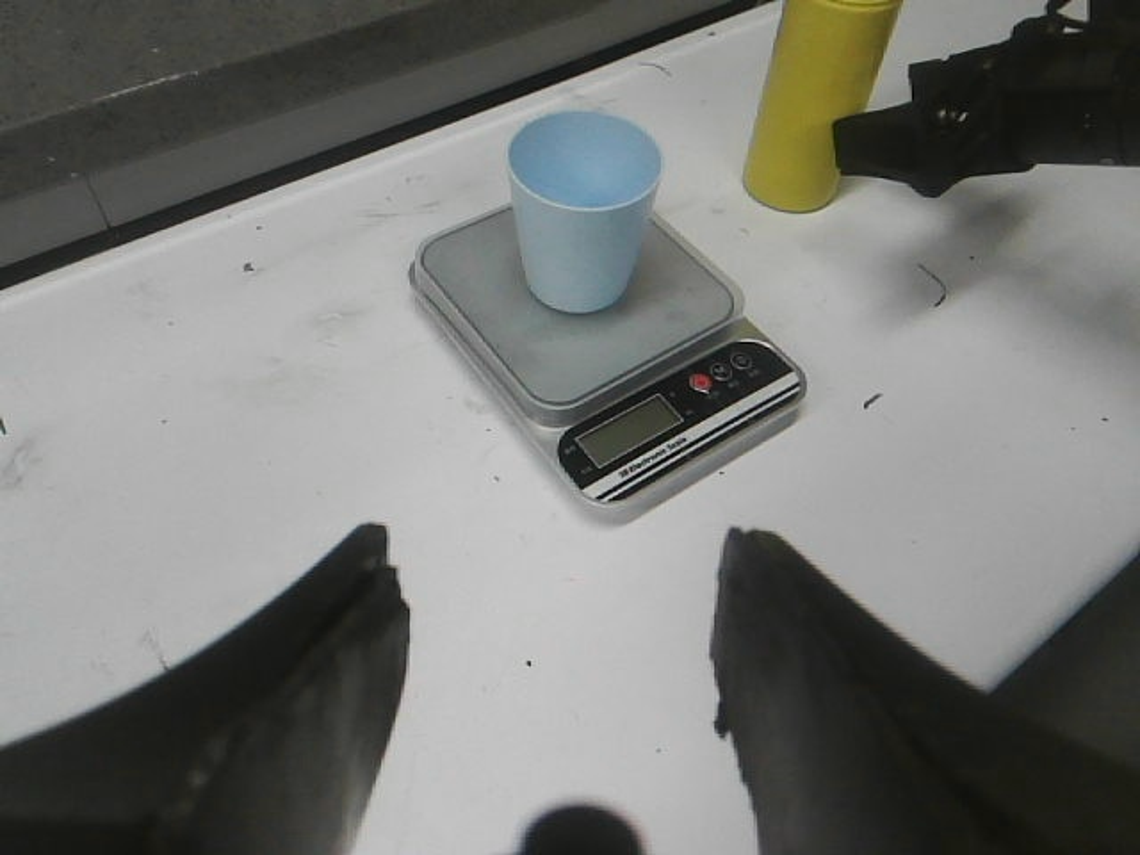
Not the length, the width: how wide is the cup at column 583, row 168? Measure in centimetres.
Around 6 centimetres, I'd say.

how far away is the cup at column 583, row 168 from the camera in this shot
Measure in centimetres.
That's 45 centimetres.

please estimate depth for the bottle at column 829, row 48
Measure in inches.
Roughly 19 inches from the viewpoint.

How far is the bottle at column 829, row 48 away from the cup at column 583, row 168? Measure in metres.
0.15 metres or so.

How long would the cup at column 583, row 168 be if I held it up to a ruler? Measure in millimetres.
Somewhere around 100 millimetres.

